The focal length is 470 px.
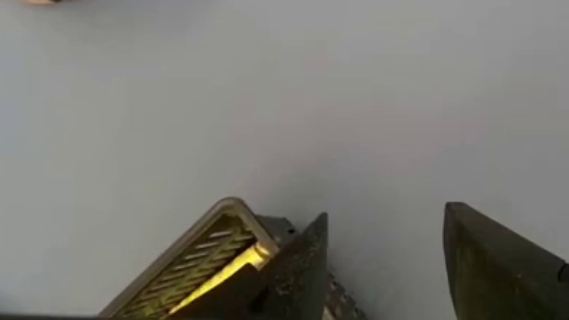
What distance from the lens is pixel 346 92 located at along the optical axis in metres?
0.199

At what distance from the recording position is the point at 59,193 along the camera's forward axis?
25.8cm

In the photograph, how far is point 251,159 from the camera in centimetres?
21.7

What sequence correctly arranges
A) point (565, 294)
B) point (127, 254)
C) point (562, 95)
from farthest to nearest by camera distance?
point (127, 254) → point (562, 95) → point (565, 294)

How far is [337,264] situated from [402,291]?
3.0 centimetres

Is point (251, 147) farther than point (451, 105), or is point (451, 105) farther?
point (251, 147)

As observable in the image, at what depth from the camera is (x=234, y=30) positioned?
8.44 inches

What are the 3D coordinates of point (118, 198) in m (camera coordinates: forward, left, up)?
(0.245, 0.083, -0.019)

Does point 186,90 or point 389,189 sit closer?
point 389,189

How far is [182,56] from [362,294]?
5.40 inches

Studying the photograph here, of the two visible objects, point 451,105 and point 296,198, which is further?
point 296,198

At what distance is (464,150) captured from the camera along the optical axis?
7.23 inches

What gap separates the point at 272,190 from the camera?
0.705ft

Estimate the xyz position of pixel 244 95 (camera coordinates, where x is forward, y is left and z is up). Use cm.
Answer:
(21.6, 1.8, 2.9)

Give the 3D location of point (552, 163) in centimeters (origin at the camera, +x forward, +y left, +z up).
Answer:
(17.2, -10.5, -0.2)

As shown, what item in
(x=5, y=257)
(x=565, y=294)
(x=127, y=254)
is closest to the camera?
(x=565, y=294)

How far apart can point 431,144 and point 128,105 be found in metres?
0.147

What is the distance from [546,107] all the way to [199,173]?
0.155 m

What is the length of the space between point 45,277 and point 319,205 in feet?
0.526

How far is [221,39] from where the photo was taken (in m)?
0.217

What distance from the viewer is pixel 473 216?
9.1 cm

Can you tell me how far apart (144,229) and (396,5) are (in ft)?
0.527

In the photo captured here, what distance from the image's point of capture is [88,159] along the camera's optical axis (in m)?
0.249
